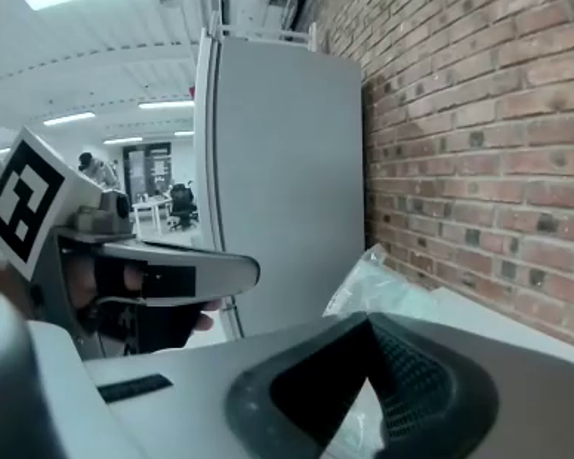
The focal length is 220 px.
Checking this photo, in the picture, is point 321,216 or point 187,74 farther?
point 187,74

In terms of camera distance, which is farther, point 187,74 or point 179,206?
point 179,206

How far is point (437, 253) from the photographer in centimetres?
52.3

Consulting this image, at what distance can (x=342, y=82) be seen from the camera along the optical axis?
66.1 centimetres

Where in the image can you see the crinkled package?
(375, 277)

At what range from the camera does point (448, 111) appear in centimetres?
40.4

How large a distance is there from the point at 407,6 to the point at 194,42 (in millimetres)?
3045

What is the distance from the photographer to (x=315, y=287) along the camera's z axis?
0.788 metres

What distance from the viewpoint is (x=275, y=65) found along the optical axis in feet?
2.004

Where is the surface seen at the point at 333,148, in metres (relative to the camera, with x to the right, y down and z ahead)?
(0.144, -0.267, 0.705)

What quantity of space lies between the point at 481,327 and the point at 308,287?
0.546m

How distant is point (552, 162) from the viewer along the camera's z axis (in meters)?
0.192

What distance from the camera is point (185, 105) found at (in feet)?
11.637

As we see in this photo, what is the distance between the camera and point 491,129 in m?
0.300

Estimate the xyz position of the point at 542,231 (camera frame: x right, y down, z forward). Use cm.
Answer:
(44.6, 1.8, 23.3)

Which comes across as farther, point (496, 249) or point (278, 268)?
point (278, 268)

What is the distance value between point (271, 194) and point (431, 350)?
2.148ft

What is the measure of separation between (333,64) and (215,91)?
394 mm
